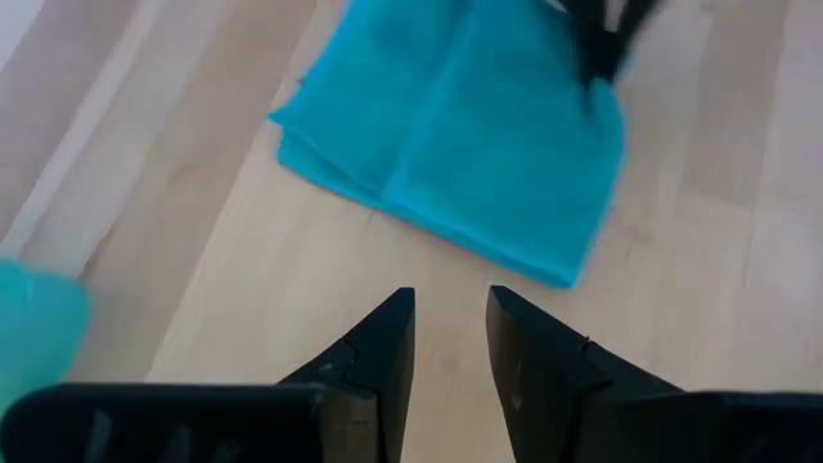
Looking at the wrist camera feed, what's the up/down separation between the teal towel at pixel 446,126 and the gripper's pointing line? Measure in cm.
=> 3.3 up
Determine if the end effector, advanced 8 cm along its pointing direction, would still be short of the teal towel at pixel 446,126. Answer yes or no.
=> yes
